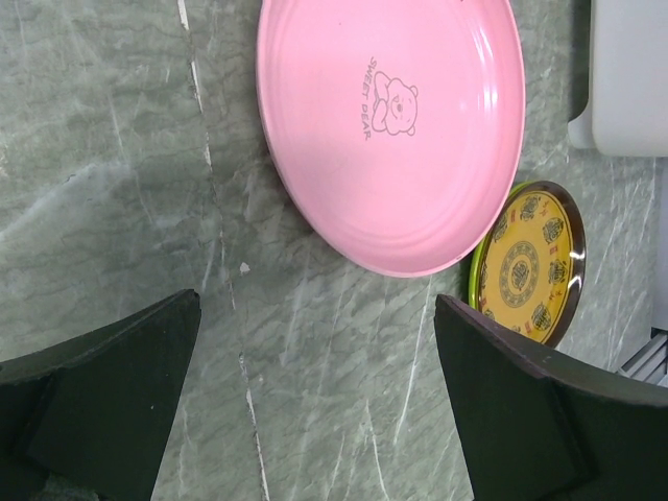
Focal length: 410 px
From the fingertips, the distance to the pink plate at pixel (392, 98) comes to 5.8 in.
